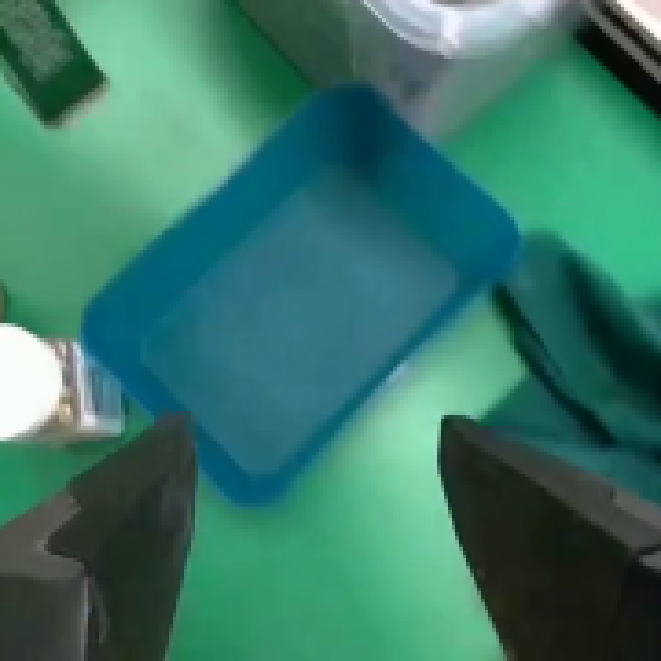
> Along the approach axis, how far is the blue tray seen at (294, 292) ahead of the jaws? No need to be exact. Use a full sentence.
In the pointing direction, the distance still to close between the jaws and the blue tray seen at (294, 292) is 232 mm.
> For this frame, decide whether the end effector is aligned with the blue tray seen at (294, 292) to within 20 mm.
Nope
